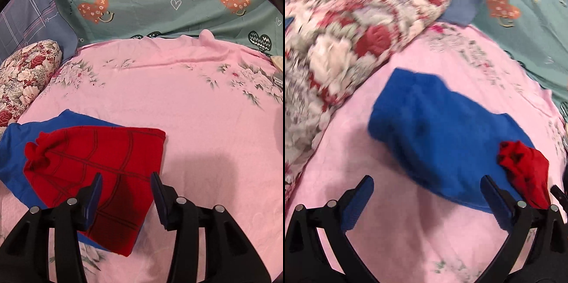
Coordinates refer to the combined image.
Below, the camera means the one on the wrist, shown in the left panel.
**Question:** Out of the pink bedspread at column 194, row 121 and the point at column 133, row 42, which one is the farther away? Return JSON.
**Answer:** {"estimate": "point at column 133, row 42"}

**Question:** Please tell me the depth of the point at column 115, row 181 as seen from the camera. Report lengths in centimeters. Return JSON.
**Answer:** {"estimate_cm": 14.7}

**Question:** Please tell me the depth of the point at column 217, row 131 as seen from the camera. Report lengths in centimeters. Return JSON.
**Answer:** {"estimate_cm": 18.4}

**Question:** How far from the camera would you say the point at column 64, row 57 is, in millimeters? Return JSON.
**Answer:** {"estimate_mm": 451}

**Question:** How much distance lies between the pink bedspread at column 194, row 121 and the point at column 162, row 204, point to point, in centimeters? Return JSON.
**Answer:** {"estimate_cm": 15.8}

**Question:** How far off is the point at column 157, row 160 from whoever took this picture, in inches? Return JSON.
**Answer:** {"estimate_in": 6.4}

